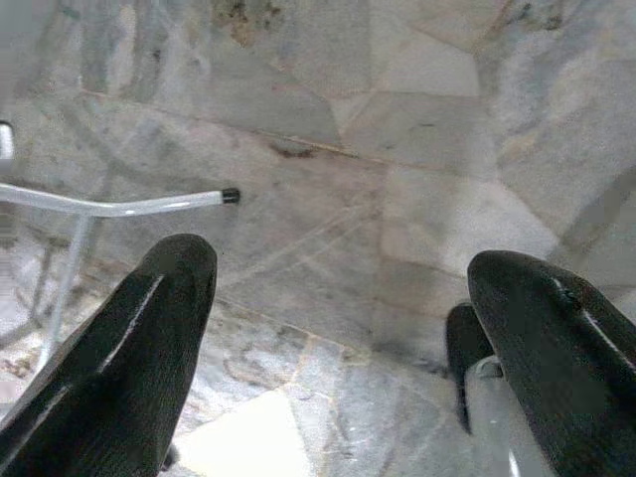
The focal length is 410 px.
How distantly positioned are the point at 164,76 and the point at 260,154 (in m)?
0.277

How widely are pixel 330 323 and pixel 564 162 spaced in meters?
0.440

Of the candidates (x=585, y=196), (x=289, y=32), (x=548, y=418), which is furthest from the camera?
(x=289, y=32)

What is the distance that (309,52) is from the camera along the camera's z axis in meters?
0.719

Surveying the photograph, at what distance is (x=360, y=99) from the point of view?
68.7cm

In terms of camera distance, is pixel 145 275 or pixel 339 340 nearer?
pixel 145 275

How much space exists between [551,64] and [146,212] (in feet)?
2.336

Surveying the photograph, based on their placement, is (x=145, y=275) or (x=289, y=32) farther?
(x=289, y=32)

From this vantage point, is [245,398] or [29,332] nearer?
[245,398]

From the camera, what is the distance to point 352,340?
65.7 centimetres

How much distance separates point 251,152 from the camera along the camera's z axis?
73.3 centimetres

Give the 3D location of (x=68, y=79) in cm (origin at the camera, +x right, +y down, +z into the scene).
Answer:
(-54.5, -34.0, 86.1)

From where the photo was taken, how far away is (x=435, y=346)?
0.623 metres

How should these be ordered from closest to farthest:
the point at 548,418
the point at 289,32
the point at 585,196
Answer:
the point at 548,418, the point at 585,196, the point at 289,32

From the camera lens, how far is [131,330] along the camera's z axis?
0.202 feet

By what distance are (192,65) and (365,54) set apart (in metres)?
0.342

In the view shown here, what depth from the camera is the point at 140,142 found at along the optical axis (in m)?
0.804

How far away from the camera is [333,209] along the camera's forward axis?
2.244 feet

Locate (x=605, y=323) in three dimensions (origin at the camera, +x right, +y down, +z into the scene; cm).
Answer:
(4.5, 1.4, 6.3)

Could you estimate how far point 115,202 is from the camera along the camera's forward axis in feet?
2.644

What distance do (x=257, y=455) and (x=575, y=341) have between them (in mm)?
730

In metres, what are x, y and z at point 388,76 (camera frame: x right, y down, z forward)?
(0.113, -0.273, 0.678)

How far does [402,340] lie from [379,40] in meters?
0.505
